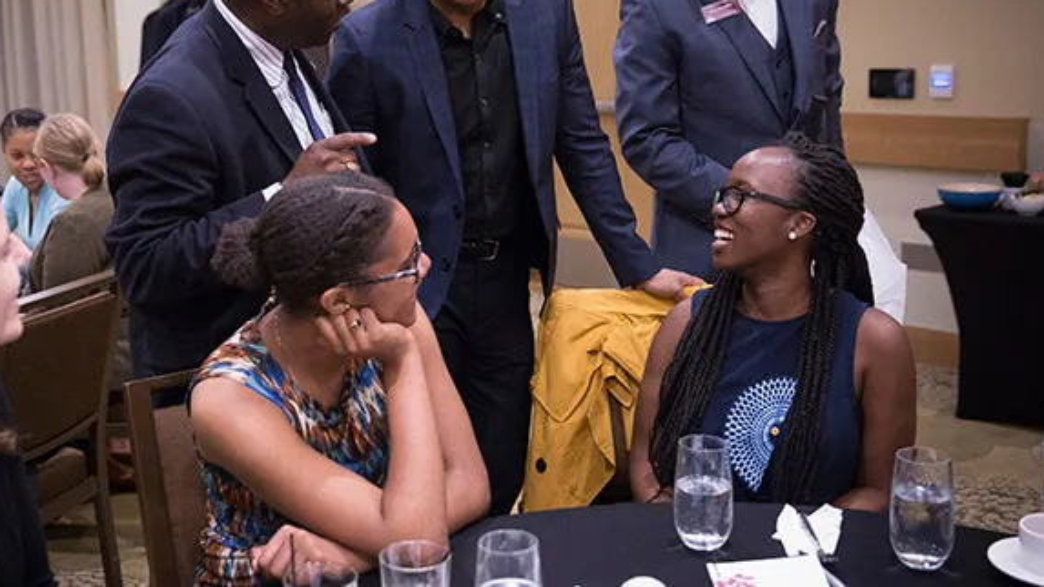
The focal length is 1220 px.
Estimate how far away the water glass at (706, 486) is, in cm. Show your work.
Edge pixels: (703, 434), (702, 552)
Real size ≈ 14.4 cm
Size in the image = sqrt((703 - 702)^2 + (552 - 434)^2) = 118 px
Depth = focal length * real size / size in the image = 1220 * 14.4 / 118 = 148.9 cm
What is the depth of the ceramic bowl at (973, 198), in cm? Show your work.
Edge pixels: (936, 192), (1002, 195)
Real size ≈ 21.6 cm
Size in the image = sqrt((1002 - 936)^2 + (195 - 192)^2) = 66 px
Depth = focal length * real size / size in the image = 1220 * 21.6 / 66 = 399.3 cm
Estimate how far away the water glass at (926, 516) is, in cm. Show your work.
Edge pixels: (920, 446), (920, 571)
Real size ≈ 14.5 cm
Size in the image = 571 - 446 = 125 px
Depth = focal length * real size / size in the image = 1220 * 14.5 / 125 = 141.5 cm
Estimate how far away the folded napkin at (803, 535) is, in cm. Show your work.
Edge pixels: (771, 535), (840, 534)
Real size ≈ 8.5 cm
Size in the image = sqrt((840 - 771)^2 + (535 - 534)^2) = 69 px
Depth = focal length * real size / size in the image = 1220 * 8.5 / 69 = 150.3 cm
